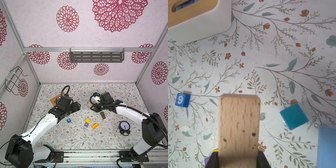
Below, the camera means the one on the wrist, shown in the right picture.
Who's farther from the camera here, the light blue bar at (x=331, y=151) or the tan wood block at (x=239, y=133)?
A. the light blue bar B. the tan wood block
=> A. the light blue bar
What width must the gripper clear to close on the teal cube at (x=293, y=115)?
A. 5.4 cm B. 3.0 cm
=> B. 3.0 cm
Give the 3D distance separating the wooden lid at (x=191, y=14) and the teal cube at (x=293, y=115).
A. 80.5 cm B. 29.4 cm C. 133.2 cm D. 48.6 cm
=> B. 29.4 cm
